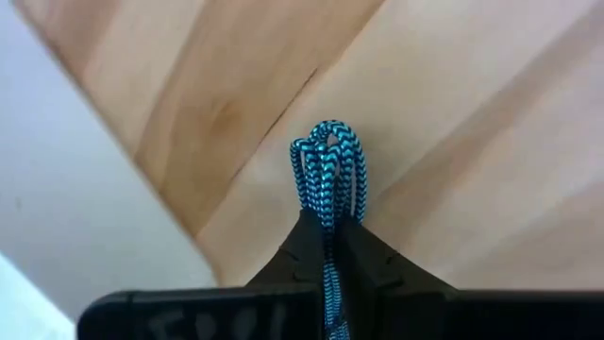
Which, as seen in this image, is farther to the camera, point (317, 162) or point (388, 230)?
point (388, 230)

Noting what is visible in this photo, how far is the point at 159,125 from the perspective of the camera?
0.120 m

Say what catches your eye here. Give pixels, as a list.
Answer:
- coiled blue cable [329,170]

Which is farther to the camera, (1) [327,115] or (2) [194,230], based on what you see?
(2) [194,230]

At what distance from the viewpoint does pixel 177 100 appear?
0.115 m

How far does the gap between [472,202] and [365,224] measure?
42 millimetres

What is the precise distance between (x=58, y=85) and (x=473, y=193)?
0.162 metres

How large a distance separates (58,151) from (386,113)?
0.135 metres

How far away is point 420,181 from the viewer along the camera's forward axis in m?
0.117

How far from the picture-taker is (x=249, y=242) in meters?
0.141

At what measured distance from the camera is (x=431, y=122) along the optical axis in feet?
0.350

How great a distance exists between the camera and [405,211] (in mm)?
123

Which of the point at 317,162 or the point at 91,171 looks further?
the point at 91,171

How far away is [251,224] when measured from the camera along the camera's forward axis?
13.6cm

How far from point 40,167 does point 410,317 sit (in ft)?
0.525

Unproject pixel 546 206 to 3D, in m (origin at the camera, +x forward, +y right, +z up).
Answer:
(0.115, 0.092, -0.012)

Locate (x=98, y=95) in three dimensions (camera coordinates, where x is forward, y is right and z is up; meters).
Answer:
(0.117, -0.080, 0.031)

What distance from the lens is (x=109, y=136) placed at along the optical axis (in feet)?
0.401
